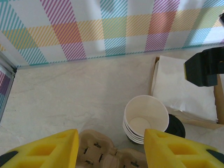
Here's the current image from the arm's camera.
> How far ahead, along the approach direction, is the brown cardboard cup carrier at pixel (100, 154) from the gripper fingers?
In the pointing direction, the distance still to close between the jaws and the brown cardboard cup carrier at pixel (100, 154) is 18.4cm.
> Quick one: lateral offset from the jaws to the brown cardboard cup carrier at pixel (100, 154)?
The side offset from the fingertips to the brown cardboard cup carrier at pixel (100, 154) works out to 2.8cm left.
